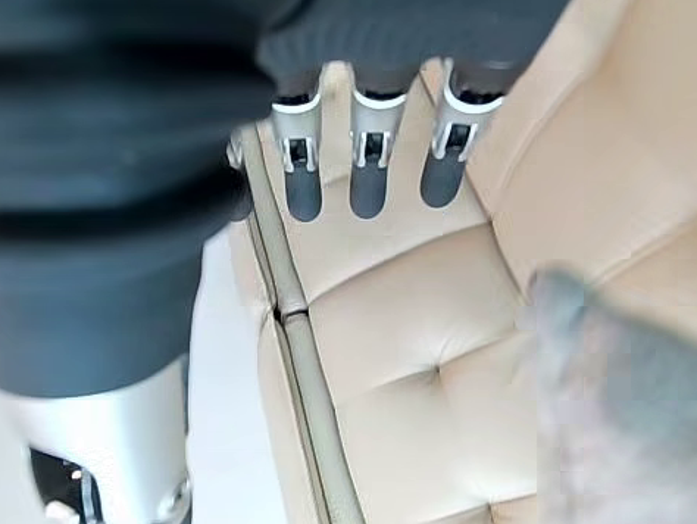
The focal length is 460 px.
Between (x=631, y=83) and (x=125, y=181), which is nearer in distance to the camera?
(x=125, y=181)

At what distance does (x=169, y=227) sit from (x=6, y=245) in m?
0.017

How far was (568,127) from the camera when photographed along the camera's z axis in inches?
21.15

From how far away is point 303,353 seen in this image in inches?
29.19

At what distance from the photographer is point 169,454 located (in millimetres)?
127

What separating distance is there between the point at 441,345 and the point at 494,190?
0.724 feet

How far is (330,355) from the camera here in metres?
0.722

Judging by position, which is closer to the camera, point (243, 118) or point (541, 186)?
point (243, 118)

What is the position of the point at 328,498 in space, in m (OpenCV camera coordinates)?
(-0.028, 0.351, 0.663)

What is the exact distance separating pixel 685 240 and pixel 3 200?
0.510 m

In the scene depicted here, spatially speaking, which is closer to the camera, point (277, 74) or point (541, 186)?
point (277, 74)

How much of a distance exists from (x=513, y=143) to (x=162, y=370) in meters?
0.597

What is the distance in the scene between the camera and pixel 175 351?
0.089 metres

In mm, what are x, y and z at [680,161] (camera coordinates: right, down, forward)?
(270, -81, 437)

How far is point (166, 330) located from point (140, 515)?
106 millimetres

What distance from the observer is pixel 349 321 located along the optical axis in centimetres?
73.0

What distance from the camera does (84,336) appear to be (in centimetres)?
5.8

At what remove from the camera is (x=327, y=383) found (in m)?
0.714

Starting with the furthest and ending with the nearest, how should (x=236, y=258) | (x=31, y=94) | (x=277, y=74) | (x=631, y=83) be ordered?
1. (x=236, y=258)
2. (x=631, y=83)
3. (x=277, y=74)
4. (x=31, y=94)

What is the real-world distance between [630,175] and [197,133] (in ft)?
1.683

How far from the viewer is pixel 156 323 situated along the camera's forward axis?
6.8 centimetres

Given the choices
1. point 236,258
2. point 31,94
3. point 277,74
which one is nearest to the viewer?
point 31,94

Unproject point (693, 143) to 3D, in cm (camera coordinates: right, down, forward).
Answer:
(27.2, -9.2, 42.4)
